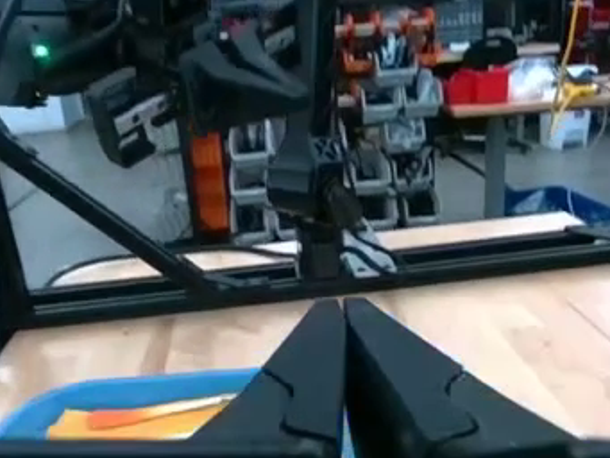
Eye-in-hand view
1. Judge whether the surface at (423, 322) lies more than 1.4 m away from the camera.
No.
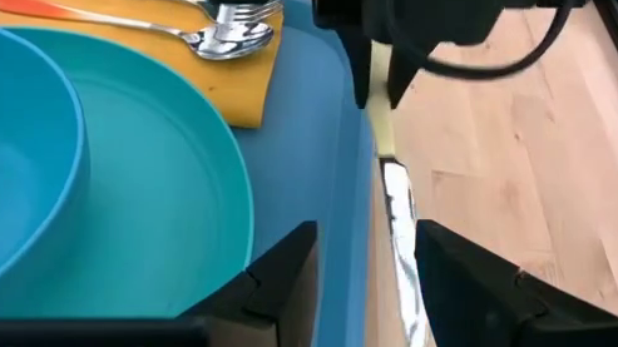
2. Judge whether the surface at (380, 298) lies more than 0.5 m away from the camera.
No.
